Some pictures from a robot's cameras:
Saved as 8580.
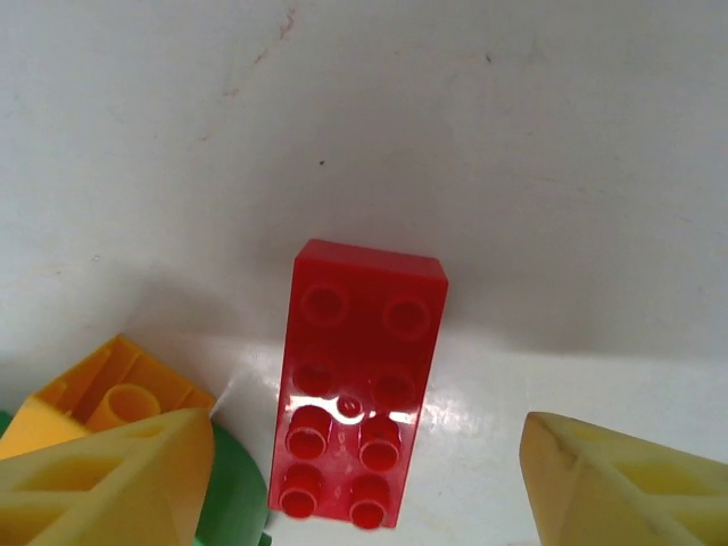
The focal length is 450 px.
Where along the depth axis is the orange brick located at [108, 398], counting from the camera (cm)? 9.7
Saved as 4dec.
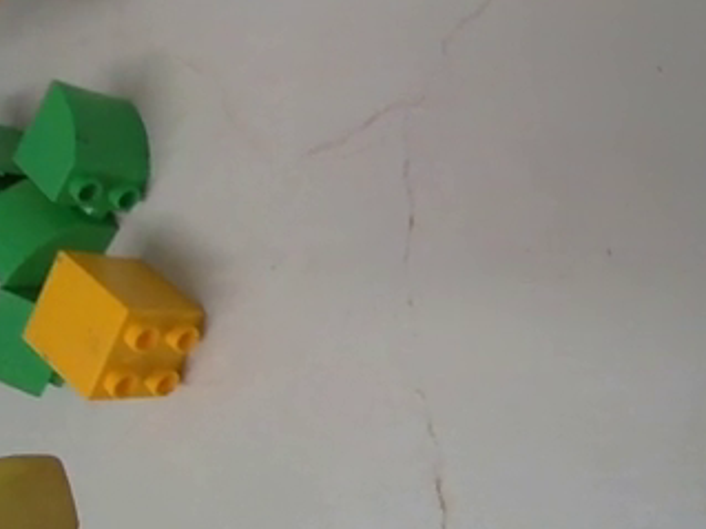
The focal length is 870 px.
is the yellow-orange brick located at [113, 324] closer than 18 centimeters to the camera No
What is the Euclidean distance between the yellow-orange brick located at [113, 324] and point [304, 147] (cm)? 7.7
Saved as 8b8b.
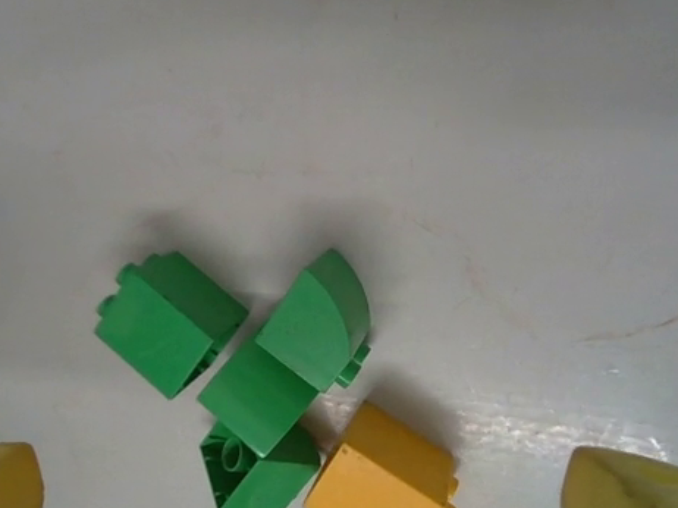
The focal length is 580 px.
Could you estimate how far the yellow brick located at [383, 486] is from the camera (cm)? 18.6
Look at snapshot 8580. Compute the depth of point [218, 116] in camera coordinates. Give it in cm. 10.1
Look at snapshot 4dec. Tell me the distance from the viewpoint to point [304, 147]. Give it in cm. 27.3
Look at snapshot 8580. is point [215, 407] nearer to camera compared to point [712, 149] No
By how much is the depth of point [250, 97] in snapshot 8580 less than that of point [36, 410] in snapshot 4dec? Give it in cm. 23.6
